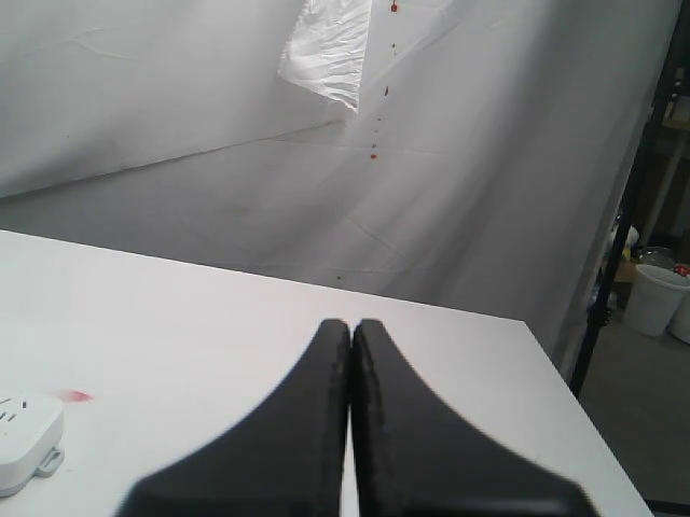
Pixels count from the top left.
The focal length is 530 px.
- From the camera's point of view, is point x=678, y=317 or point x=415, y=194 farther away?
= point x=678, y=317
- For point x=631, y=365 and point x=262, y=201, whose distance to the camera is larger?
= point x=631, y=365
- which one is more distant point x=574, y=243 or point x=473, y=379
= point x=574, y=243
- Please determine how far apart point x=678, y=317 and point x=415, y=194 are. I need it in centimeters.
= 233.5
- Could you check if point x=106, y=403 is closer to the camera than 20 cm?
= no
